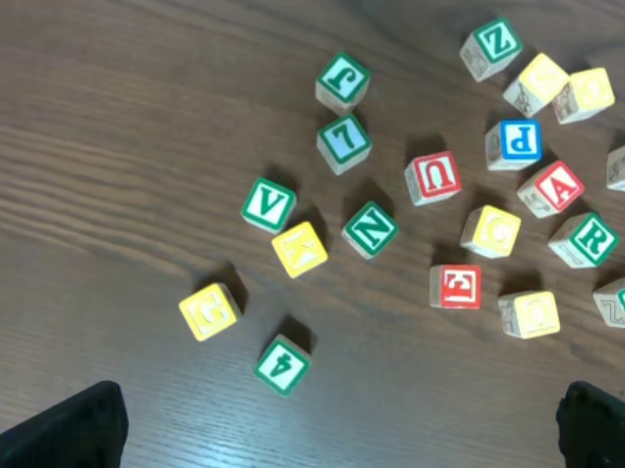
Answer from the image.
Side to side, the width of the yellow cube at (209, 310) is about 1.4 inches.
